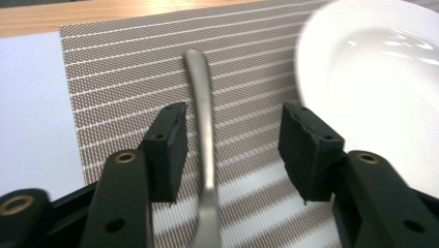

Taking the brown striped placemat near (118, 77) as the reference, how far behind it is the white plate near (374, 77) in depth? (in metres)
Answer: 0.034 meters.
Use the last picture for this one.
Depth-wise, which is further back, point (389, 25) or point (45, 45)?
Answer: Point (389, 25).
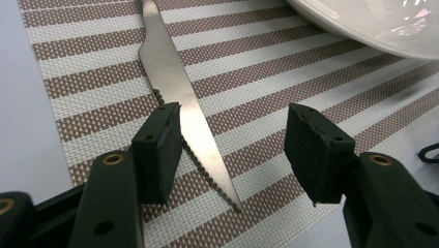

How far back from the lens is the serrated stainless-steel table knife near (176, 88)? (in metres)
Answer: 0.122 meters.
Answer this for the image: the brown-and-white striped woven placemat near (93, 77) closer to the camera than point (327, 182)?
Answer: Nope.
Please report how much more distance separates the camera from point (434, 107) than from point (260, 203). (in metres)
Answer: 0.063 meters.
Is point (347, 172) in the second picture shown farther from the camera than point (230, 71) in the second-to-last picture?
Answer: Nope.
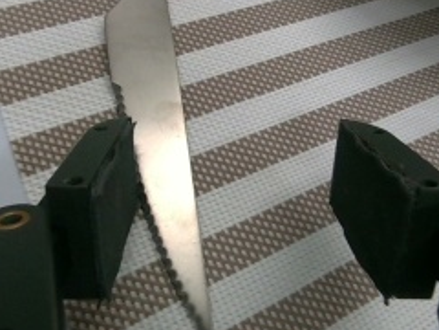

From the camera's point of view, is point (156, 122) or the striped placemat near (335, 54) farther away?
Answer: The striped placemat near (335, 54).
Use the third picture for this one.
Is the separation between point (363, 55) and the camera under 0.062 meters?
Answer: Nope.
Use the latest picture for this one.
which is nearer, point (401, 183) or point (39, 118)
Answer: Point (401, 183).
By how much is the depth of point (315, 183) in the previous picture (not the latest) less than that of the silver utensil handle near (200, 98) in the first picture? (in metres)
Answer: 0.084 meters.
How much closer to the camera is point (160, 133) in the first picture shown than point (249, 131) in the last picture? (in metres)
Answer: 0.044 meters.
